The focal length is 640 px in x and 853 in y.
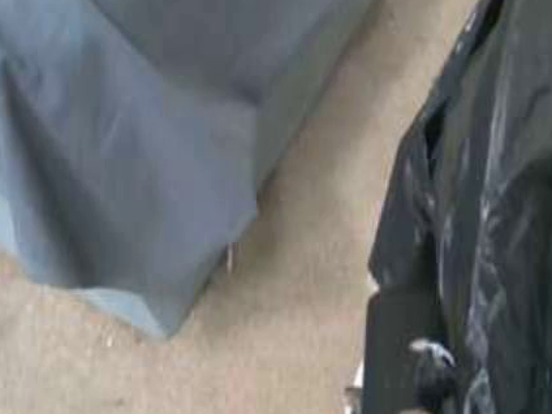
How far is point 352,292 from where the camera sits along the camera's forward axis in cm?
56.0

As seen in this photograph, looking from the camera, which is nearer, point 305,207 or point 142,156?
point 142,156

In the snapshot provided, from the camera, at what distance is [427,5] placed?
725 mm

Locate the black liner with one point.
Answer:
(537, 212)

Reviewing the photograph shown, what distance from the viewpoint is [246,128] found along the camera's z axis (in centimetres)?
46.7

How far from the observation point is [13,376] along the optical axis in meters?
0.620

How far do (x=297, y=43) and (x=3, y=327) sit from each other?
0.353m

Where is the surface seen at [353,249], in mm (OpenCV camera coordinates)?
(72, 30, 582)

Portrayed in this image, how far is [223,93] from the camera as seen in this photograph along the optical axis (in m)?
0.467

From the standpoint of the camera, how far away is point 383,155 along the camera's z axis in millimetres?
632

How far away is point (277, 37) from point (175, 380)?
235 millimetres

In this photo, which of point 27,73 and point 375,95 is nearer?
point 27,73

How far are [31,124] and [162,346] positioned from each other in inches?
9.39

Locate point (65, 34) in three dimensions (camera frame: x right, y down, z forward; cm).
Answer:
(-11.1, -6.9, 37.6)

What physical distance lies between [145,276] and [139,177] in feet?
0.213

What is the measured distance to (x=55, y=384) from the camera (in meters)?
0.601

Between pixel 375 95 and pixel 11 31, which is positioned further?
pixel 375 95

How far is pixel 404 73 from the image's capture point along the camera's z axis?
0.680 m
